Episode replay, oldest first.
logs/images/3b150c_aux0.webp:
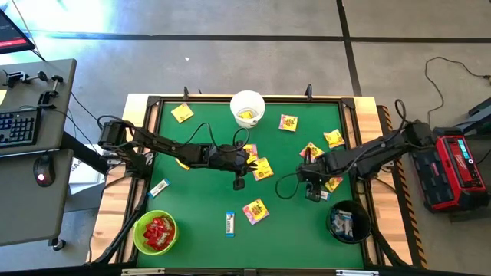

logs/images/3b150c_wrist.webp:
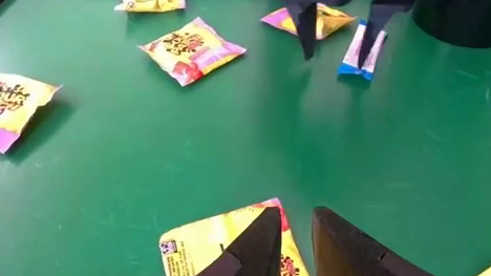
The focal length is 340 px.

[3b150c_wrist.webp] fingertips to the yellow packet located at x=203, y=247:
left by 5 cm, then down by 7 cm, then forward by 9 cm
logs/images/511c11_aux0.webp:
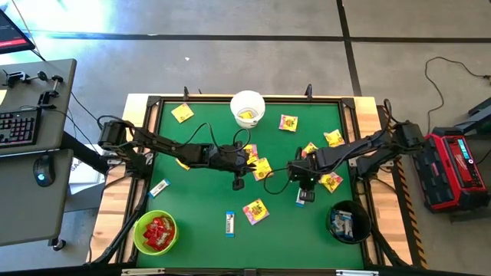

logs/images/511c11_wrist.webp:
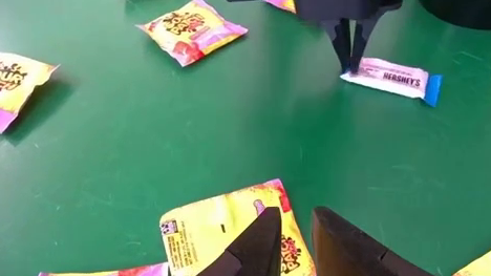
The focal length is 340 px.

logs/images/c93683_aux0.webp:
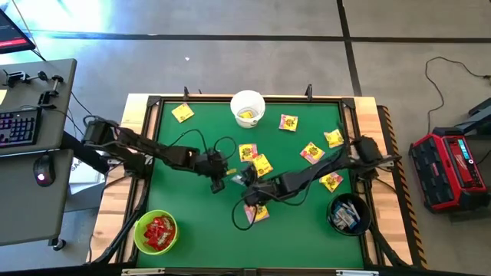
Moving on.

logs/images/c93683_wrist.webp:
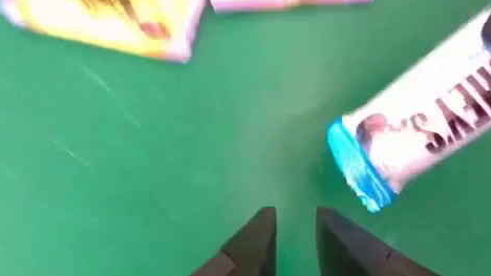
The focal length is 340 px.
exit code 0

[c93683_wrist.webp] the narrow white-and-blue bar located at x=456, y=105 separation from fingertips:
6 cm
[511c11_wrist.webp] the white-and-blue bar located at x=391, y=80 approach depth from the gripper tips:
21 cm
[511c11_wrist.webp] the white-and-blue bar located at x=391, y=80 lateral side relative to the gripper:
right
